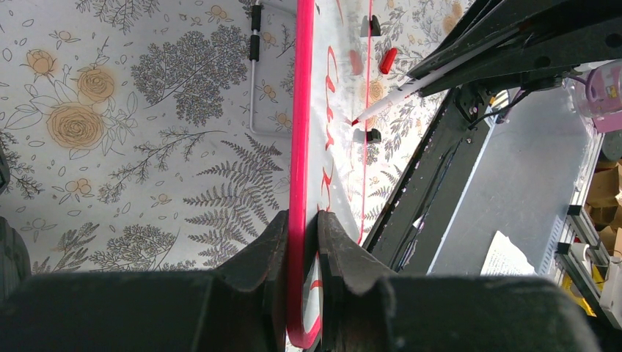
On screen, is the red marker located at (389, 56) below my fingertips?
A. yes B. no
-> B.
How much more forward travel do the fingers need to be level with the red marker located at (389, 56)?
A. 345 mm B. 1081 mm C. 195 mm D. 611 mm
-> A.
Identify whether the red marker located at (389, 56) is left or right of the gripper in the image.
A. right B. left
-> A.
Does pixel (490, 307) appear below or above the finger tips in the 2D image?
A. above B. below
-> B.
